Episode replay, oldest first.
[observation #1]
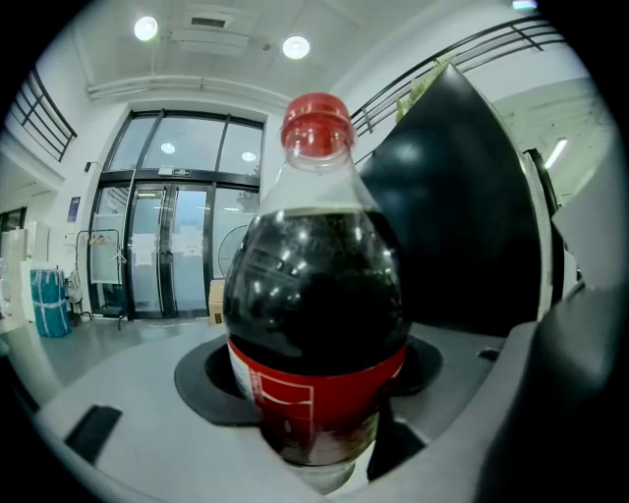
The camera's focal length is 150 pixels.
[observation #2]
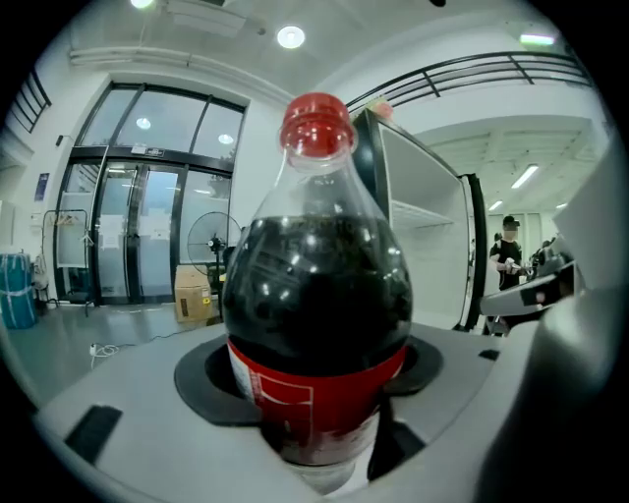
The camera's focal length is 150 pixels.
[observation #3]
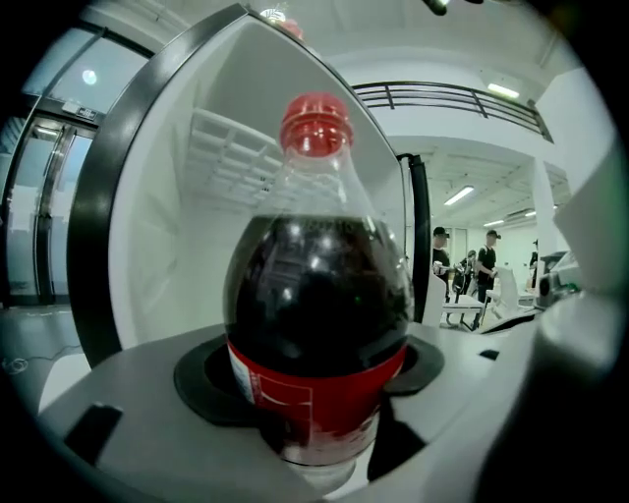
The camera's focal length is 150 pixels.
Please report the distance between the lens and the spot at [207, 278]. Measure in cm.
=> It's about 21 cm away.
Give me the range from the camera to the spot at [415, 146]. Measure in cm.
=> The spot at [415, 146] sits about 152 cm away.
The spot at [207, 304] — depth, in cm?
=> 21 cm.
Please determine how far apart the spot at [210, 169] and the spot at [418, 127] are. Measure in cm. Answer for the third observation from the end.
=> Straight line: 347 cm.
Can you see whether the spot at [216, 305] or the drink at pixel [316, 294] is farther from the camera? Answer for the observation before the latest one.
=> The spot at [216, 305].
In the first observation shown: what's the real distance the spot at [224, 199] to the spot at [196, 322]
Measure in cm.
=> roughly 232 cm
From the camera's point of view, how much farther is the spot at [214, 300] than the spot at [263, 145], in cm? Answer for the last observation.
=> Just about 10 cm.
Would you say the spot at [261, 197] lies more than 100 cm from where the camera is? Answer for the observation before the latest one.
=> yes
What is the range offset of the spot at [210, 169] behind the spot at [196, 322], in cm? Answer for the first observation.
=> Looks like 43 cm.
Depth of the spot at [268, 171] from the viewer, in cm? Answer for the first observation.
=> 286 cm or so.
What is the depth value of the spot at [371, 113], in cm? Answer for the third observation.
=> Approximately 19 cm.
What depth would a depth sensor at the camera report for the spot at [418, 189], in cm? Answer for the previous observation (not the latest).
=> About 36 cm from the camera.
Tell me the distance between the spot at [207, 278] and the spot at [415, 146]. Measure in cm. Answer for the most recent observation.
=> Somewhere around 245 cm.
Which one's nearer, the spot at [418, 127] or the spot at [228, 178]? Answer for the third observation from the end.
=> The spot at [418, 127] is nearer the lens.
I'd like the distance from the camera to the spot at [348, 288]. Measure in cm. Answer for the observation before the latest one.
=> 7 cm from the camera.
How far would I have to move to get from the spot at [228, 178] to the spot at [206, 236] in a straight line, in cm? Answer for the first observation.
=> 124 cm
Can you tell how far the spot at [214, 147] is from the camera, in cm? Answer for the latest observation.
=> 11 cm.
